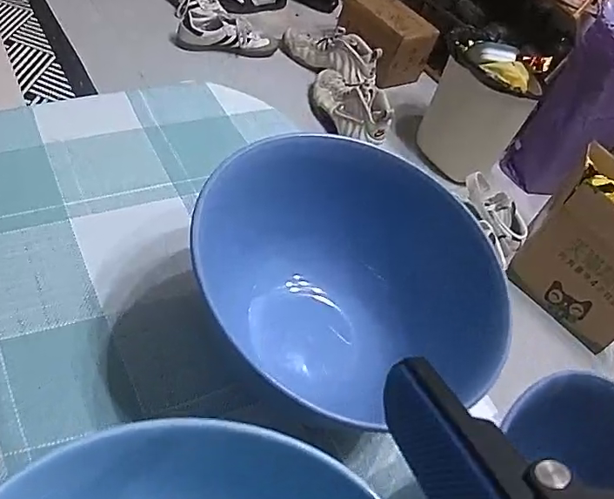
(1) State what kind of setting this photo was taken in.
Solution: It was taken indoors, in a cluttered room with shoes and boxes on a grey floor.
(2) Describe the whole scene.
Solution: A blue bowl is tilted above a table, with parts of two more blue bowls visible at the bottom and right edges and a dark gripper jaw at the lower right. The table has a green and white checked cover. On the floor beyond it are several shoes, cardboard boxes, a pale bin and something purple.
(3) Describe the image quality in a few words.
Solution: Slightly soft and grainy.
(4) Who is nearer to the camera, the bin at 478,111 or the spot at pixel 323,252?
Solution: It's the spot at pixel 323,252.
